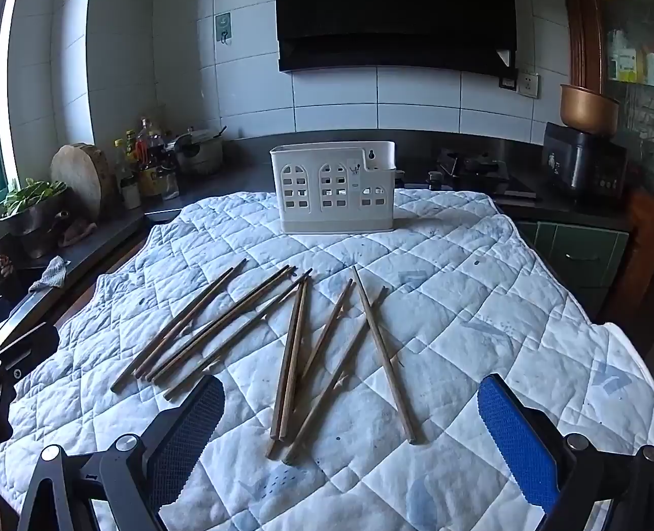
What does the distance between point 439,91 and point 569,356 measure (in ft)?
3.684

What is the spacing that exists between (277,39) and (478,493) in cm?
138.5

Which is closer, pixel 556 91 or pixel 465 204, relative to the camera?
pixel 465 204

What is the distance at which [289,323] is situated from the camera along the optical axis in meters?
0.313

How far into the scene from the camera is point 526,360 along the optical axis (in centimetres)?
24.3

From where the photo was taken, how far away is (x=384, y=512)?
148 mm

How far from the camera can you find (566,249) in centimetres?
71.1

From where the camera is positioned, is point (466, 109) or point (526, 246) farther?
point (466, 109)

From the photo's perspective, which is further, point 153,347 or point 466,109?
point 466,109

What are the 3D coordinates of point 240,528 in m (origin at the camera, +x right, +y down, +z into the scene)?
(-0.060, 0.166, 0.142)

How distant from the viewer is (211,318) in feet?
1.117

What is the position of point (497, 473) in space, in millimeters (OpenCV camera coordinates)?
(117, 143, 157)

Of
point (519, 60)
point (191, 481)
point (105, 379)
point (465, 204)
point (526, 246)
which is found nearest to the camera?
point (191, 481)

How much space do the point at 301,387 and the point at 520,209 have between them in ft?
2.403

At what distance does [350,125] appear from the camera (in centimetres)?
115.0

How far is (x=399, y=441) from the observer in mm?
196

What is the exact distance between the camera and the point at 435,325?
30.4cm

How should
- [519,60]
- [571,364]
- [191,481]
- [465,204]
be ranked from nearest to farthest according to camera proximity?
[191,481] → [571,364] → [465,204] → [519,60]

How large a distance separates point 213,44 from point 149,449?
4.725ft

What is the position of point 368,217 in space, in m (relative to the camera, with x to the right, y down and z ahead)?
(0.066, -0.078, 0.499)

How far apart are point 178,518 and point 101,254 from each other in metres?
0.748

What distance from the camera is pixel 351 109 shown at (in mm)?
1118

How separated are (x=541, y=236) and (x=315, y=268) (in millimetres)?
672
